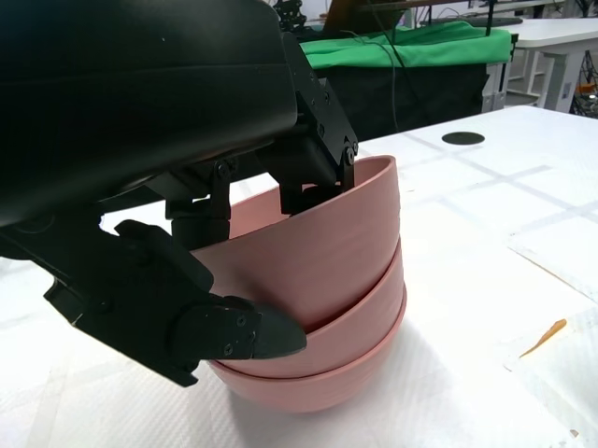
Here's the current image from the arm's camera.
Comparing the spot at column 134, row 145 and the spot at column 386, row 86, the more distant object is the spot at column 386, row 86.
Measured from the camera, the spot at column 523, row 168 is 431 millimeters away.
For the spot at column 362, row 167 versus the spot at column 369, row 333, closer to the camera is the spot at column 369, row 333.
